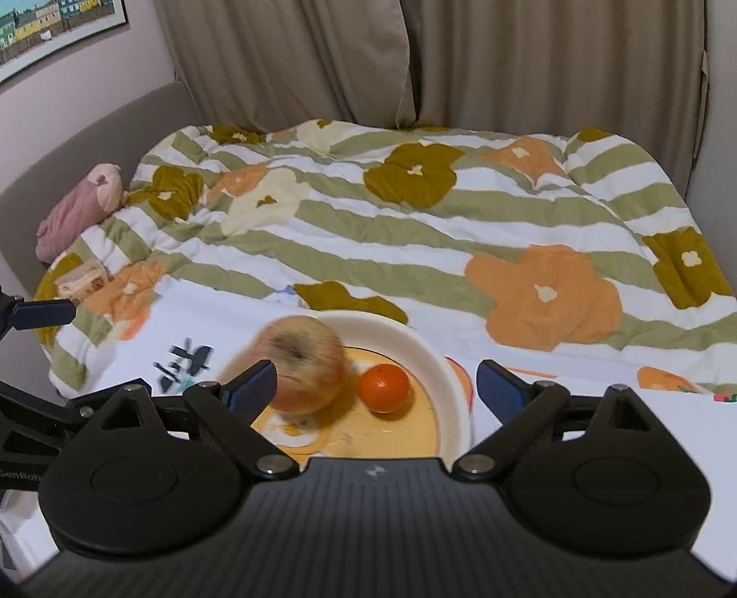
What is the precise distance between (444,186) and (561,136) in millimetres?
562

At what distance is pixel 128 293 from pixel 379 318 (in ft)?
2.46

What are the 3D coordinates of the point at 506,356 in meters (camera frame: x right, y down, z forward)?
(0.116, 0.064, 0.277)

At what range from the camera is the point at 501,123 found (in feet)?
3.40

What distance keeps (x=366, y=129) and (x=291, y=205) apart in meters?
0.41

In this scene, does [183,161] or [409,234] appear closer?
[409,234]

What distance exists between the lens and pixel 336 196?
0.82m

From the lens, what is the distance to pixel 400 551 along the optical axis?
37 mm

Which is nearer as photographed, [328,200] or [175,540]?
[175,540]

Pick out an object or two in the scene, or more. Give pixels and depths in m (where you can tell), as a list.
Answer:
- snack packet (83,278): 0.661 m
- plate (419,356): 0.245 m
- pink plush toy (78,212)
- apple (302,363): 0.213 m
- striped floral quilt (414,221): 0.712 m

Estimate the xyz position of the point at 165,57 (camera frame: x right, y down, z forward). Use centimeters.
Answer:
(-99.5, -108.5, 115.2)

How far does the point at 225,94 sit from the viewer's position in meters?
1.28

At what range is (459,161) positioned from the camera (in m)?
0.77

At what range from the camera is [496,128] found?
1.06 metres

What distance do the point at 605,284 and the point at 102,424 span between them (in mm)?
631

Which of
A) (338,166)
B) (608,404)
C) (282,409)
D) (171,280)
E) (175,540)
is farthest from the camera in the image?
(338,166)

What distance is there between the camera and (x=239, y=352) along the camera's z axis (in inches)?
10.30

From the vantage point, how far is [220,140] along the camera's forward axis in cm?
119.8
